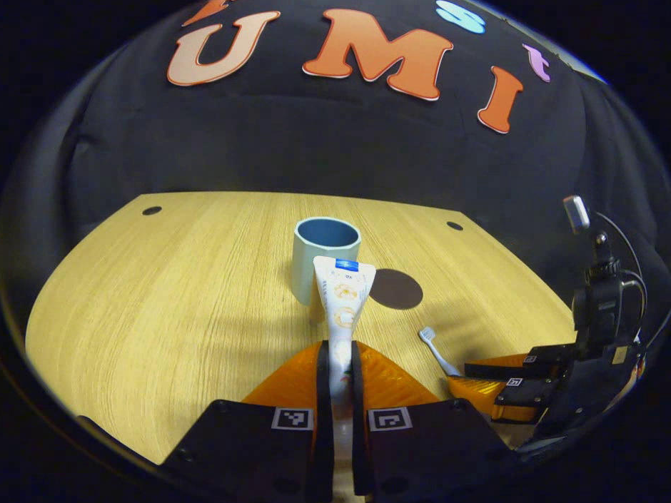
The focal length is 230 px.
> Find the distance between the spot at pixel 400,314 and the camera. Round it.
The spot at pixel 400,314 sits about 12 in away.
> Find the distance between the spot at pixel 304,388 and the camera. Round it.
The spot at pixel 304,388 sits about 3 in away.
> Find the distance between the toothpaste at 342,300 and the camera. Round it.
The toothpaste at 342,300 sits about 6 in away.
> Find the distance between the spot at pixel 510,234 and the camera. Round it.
The spot at pixel 510,234 sits about 28 in away.
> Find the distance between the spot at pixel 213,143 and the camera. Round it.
The spot at pixel 213,143 sits about 20 in away.
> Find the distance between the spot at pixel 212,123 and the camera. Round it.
The spot at pixel 212,123 sits about 19 in away.
